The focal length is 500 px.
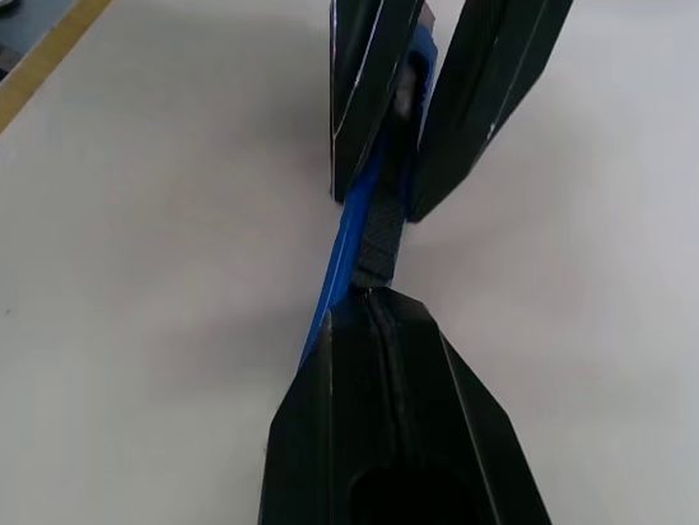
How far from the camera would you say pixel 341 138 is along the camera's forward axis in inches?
3.91

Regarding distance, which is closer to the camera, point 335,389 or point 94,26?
point 335,389

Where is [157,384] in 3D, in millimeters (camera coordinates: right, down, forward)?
(-38, 24, 97)

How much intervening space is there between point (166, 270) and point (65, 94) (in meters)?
0.051

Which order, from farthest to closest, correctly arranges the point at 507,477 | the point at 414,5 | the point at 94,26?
1. the point at 94,26
2. the point at 414,5
3. the point at 507,477

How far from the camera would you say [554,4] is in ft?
0.277

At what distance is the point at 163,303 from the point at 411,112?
0.069 meters

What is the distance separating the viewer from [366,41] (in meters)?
0.087

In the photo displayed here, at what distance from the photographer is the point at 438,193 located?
101 mm

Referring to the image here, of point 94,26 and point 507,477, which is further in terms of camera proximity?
point 94,26

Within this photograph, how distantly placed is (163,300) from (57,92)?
0.058m

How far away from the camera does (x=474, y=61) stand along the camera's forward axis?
0.088 metres

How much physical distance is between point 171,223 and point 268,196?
0.90 inches

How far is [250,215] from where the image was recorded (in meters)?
0.115

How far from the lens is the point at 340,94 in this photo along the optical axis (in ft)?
0.307

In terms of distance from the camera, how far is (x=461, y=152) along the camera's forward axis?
9.5 cm

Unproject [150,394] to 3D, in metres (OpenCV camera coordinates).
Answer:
(-0.039, 0.026, 0.096)

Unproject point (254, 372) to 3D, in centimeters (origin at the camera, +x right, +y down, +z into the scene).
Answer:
(-2.0, 2.3, 10.3)

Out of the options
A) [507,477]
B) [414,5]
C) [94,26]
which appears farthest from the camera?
[94,26]

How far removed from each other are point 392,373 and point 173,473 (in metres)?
0.053

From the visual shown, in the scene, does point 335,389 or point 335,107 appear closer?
point 335,389

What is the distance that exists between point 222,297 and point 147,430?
0.030m

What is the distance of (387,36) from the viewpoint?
0.086 m
